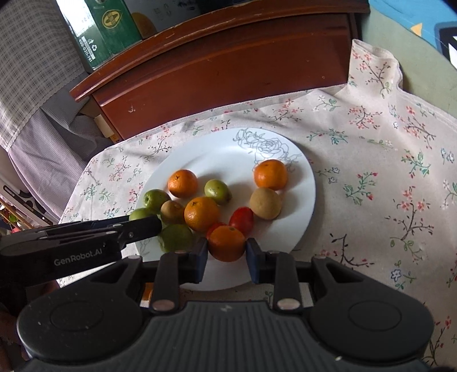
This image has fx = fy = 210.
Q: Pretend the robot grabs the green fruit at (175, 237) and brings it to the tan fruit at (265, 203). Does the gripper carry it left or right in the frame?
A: right
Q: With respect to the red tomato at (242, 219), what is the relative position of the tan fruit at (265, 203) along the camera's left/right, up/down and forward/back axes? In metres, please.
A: 0.020 meters to the right, 0.013 meters up, 0.002 meters back
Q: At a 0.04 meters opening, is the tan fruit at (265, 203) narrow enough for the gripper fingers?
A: yes
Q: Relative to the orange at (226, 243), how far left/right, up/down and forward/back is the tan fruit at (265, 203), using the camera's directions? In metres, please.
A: 0.033 meters to the right, 0.024 meters up, 0.042 meters forward
